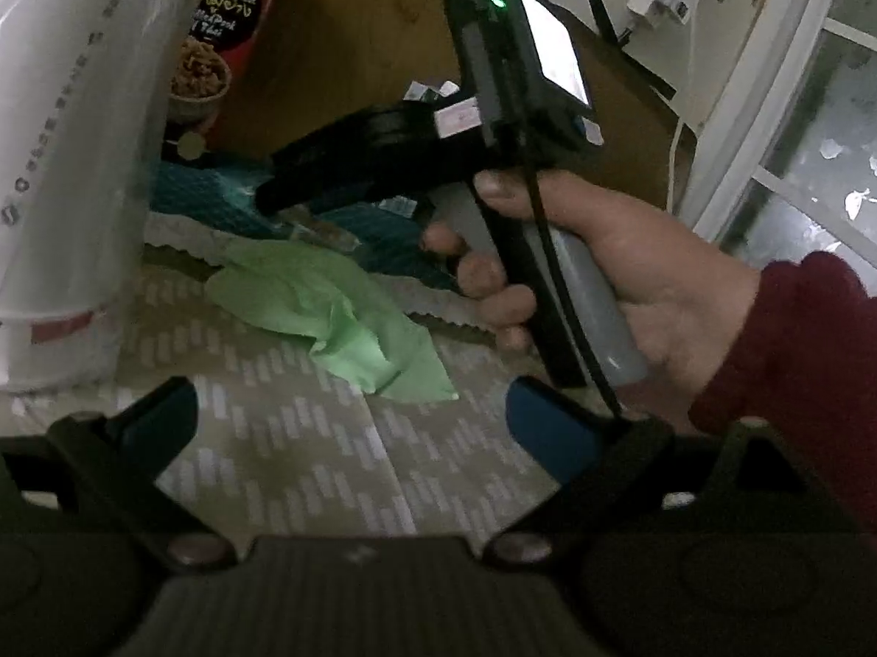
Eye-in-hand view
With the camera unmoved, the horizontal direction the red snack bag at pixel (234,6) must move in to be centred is right.
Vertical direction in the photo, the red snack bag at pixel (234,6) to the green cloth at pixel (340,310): down.
